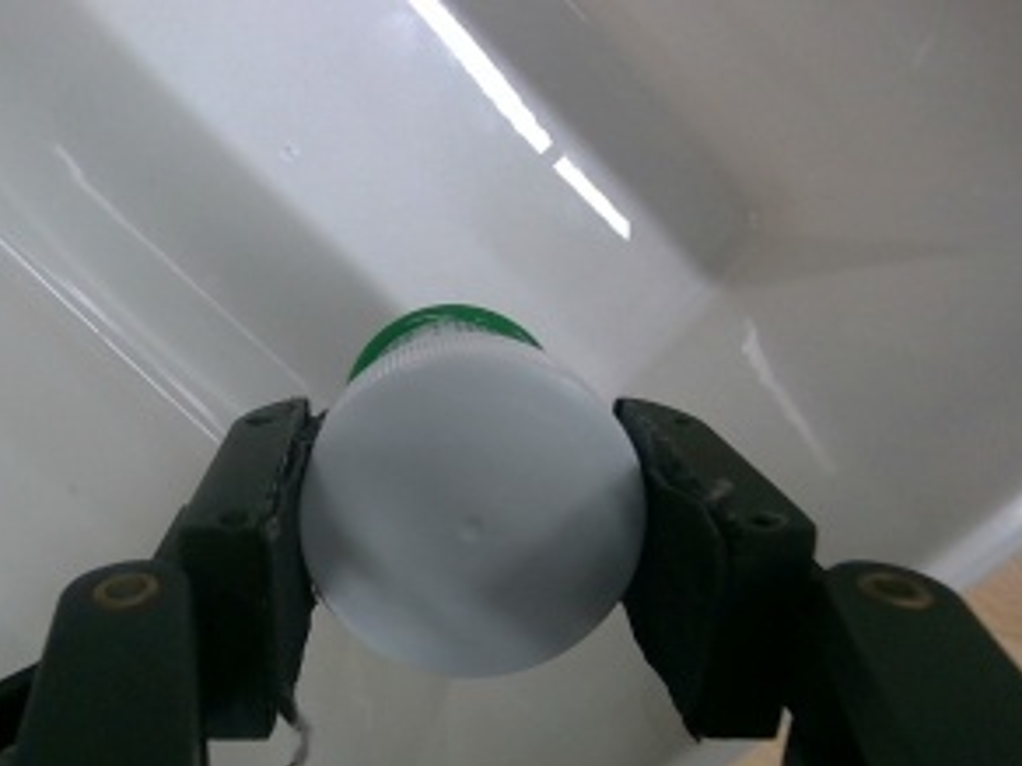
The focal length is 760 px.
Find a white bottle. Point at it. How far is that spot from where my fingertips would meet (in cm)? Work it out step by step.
Where the fingertips would meet: pixel (461, 463), depth ≈ 11.2 cm
White bottle: pixel (467, 515), depth ≈ 8.7 cm
Forward = object depth - fingertip depth = 8.7 - 11.2 = -2.5 cm
Right of the fingertips ≈ -0.1 cm
Down from the fingertips ≈ 0.4 cm
Straight-line distance = sqrt(forward^2 + right^2 + down^2) = sqrt((-2.5)^2 + (-0.1)^2 + 0.4^2) = 2.5 cm
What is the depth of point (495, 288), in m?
0.20
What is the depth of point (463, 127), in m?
0.20
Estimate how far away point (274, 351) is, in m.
0.21
